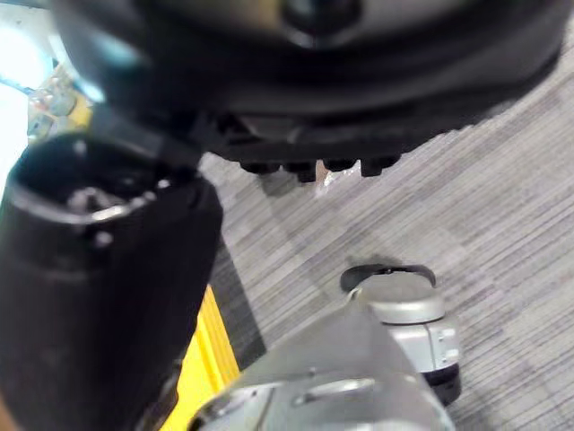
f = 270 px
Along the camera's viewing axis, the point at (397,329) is 228 mm out.
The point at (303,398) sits 121 mm from the camera.
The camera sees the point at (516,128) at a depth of 549 mm.
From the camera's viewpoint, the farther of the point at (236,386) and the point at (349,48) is the point at (236,386).
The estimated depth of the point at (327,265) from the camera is 636 mm.
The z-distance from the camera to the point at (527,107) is 549 mm.
